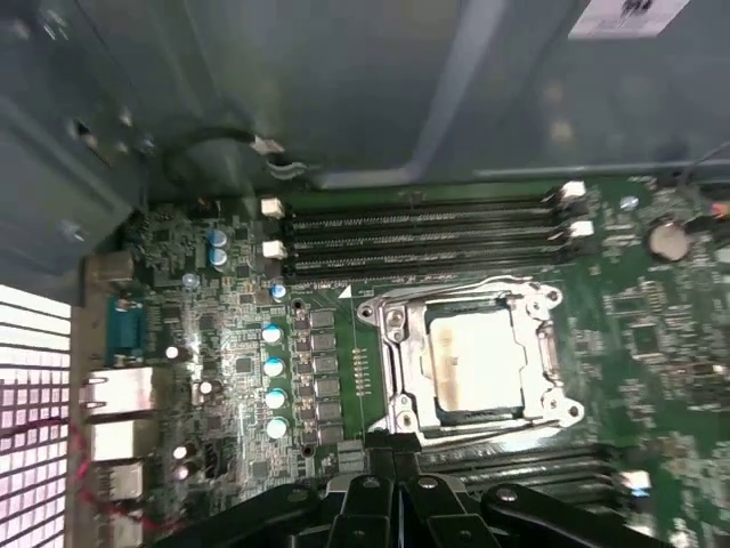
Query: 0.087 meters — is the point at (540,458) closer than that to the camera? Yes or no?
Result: No.
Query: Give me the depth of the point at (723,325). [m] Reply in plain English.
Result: 0.232 meters.
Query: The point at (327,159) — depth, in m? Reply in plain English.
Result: Depth: 0.210 meters.
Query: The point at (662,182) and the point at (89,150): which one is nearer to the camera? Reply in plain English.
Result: That would be the point at (89,150).
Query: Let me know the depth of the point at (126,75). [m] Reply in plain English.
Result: Close to 0.140 meters.
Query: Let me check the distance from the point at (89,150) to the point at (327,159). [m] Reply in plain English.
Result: approx 0.100 meters
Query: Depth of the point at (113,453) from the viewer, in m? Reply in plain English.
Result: The depth is 0.171 meters.
